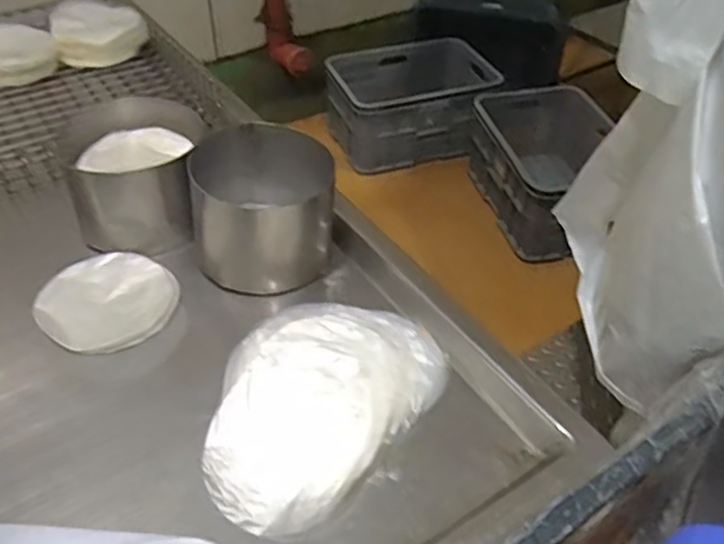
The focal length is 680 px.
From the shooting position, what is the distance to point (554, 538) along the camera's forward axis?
45.4 cm

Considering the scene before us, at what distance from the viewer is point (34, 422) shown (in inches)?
21.68

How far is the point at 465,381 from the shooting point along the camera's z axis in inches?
23.59

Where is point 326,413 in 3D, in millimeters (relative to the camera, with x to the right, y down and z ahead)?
(-28, 111, 534)

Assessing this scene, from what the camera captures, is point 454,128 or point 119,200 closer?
point 119,200

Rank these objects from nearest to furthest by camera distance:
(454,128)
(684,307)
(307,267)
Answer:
1. (307,267)
2. (684,307)
3. (454,128)

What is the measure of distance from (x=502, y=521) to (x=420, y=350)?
0.175 meters

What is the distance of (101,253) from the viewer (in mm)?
673

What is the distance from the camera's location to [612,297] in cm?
98.1

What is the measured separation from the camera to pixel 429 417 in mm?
569

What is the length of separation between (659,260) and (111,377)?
0.659 meters

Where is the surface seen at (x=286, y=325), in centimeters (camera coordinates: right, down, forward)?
(-6.7, 4.7, 59.8)

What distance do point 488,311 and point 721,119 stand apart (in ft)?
4.083

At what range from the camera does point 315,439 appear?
522mm

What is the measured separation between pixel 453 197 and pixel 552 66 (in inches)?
33.97

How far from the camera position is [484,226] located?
6.507 ft

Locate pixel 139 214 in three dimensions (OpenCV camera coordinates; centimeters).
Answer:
(-21.2, -5.5, 64.9)

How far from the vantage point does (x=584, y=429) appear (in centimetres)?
53.3

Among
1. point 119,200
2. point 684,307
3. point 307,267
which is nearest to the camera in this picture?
point 119,200

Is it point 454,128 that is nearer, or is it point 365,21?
point 454,128

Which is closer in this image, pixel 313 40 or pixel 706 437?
pixel 706 437

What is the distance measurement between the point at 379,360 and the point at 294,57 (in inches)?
81.81

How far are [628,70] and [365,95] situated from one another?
166.4 centimetres
